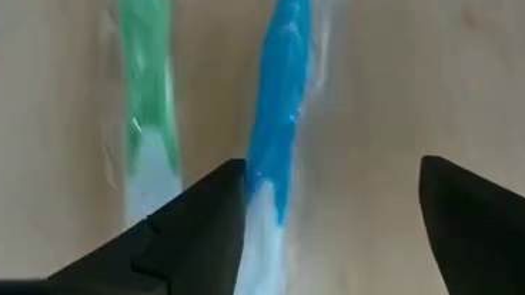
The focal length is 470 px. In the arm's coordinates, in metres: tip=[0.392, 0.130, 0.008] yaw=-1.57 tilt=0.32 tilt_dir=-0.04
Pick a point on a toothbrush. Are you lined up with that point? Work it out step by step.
Toothbrush: pixel (287, 44)
Going straight down, the gripper lands at: (336, 169)
Offset right in the image ≈ -0.013 m
Offset up in the image ≈ 0.032 m
Image right, in the arm's axes = (cos(yaw), sin(yaw)) = (cos(-1.57), sin(-1.57)) = (0.001, -1.000)
Image up, in the arm's axes = (-sin(yaw), cos(yaw)) = (1.000, 0.001)
Move = offset right × image right + offset up × image up = -0.013 × (0.001, -1.000) + 0.032 × (1.000, 0.001) = (0.032, 0.013) m
New position = tip + move = (0.392, 0.130) + (0.032, 0.013) = (0.424, 0.143) m
Length of the move = √(0.032² + 0.013²) = 0.035 m
Lined up (within 0.02 m)? 0.035 ≥ 0.02, so no
